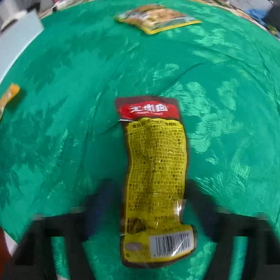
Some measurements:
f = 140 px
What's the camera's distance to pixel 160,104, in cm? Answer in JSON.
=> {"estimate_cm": 13.4}
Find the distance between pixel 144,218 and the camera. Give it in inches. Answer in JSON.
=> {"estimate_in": 3.9}
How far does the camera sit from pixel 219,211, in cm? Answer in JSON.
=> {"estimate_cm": 7.1}
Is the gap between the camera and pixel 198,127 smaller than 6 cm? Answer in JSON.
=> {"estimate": false}
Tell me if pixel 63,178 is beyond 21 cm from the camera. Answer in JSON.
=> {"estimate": false}
